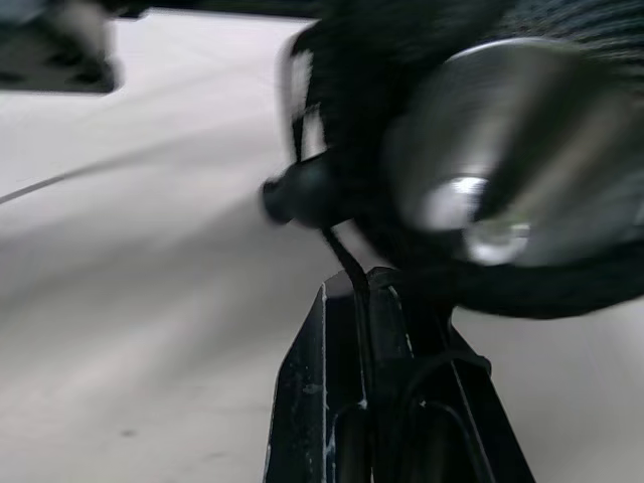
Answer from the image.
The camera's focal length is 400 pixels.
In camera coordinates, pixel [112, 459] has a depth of 10 cm.
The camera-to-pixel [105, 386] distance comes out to 12 cm.
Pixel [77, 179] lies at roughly 19 cm from the camera.
